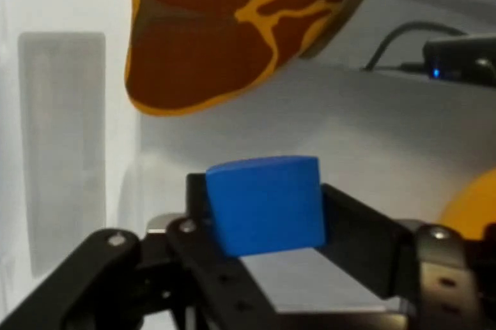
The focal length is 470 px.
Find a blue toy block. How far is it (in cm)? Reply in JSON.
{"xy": [268, 212], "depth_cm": 13.9}
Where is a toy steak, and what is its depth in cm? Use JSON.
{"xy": [213, 30], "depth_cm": 16.6}
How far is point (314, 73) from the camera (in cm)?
17.7
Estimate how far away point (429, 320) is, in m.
0.083
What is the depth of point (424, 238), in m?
0.117
